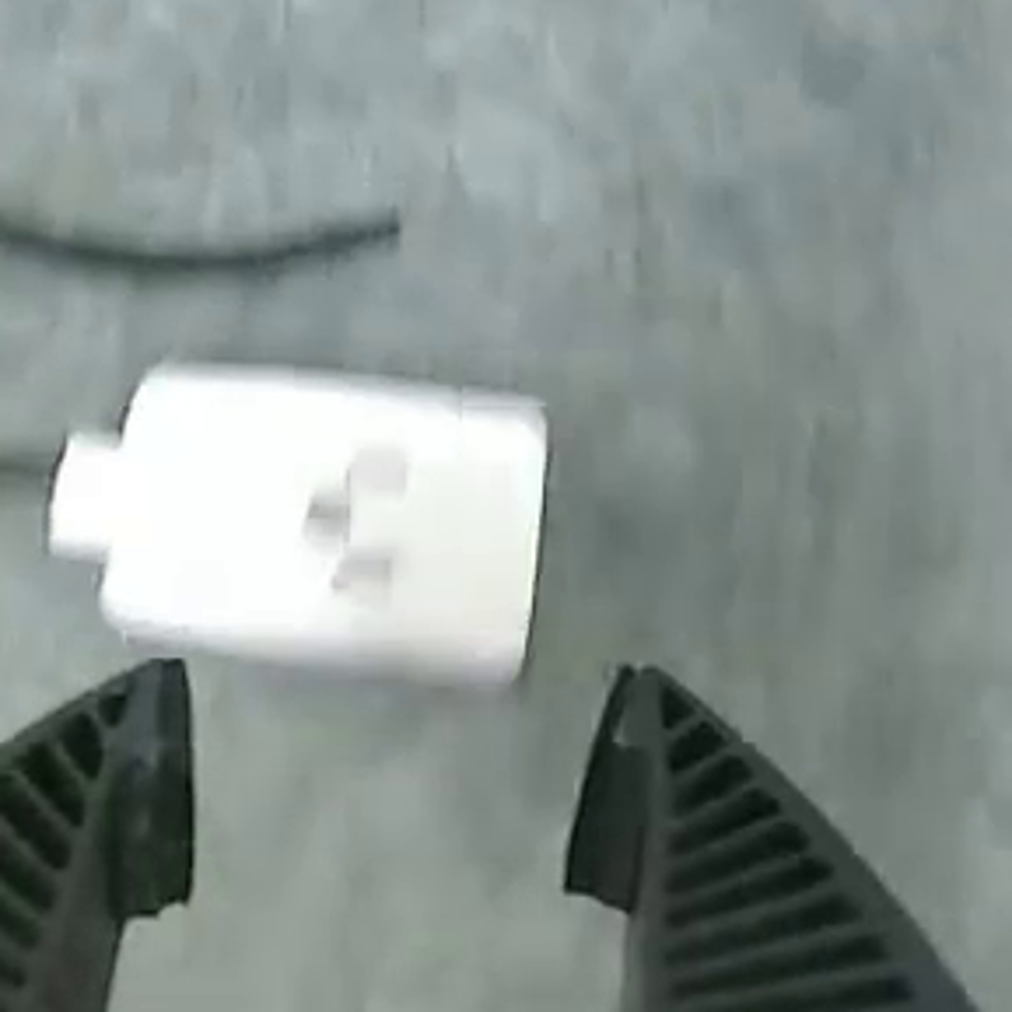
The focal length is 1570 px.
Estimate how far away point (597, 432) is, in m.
0.214
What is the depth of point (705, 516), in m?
0.216
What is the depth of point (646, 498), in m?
0.214
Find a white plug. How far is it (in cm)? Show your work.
Location: (274, 513)
Endpoints: (53, 487), (536, 544)
Size in pixels = sqrt((536 - 53)**2 + (544 - 487)**2) = 486 px
Physical size ~ 5.8 cm
Distance = focal length * physical size / size in pixels = 1570 * 5.8 / 486 = 18.7 cm
